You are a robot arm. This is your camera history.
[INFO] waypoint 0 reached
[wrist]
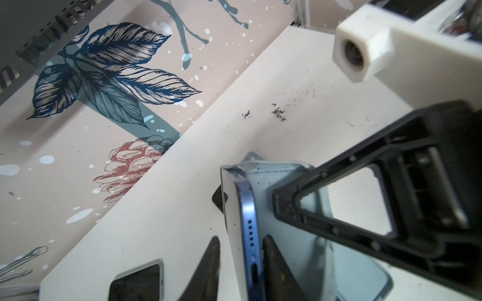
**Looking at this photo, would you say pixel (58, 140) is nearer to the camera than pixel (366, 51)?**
no

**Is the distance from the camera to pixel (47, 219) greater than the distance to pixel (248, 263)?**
yes

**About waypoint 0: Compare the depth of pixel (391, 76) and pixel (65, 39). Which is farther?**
pixel (65, 39)

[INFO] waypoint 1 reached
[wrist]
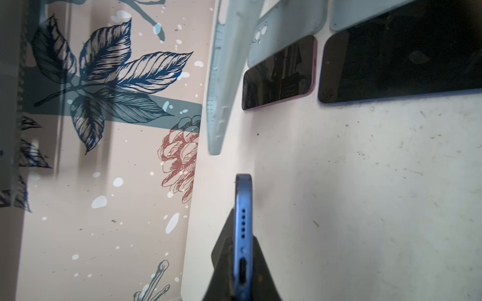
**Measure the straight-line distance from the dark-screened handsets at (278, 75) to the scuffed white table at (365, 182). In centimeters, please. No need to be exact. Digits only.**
17

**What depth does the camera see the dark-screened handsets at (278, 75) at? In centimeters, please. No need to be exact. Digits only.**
25

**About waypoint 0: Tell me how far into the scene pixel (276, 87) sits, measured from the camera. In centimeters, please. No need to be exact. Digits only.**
49

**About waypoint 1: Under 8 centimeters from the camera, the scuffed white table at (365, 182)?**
no

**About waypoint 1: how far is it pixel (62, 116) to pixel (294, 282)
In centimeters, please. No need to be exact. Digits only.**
56

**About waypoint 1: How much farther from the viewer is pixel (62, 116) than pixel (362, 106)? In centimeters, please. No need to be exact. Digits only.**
23

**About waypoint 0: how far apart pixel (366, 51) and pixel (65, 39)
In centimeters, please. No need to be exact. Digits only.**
34

